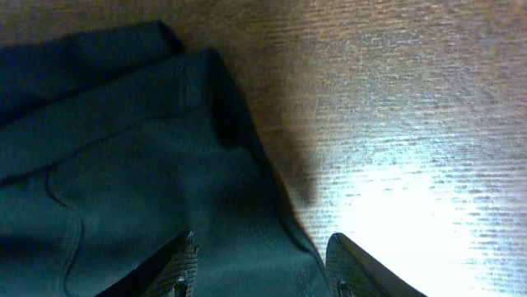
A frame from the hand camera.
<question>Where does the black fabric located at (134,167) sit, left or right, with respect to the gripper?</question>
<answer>left</answer>
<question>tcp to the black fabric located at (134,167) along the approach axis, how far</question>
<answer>approx. 0.022 meters</answer>
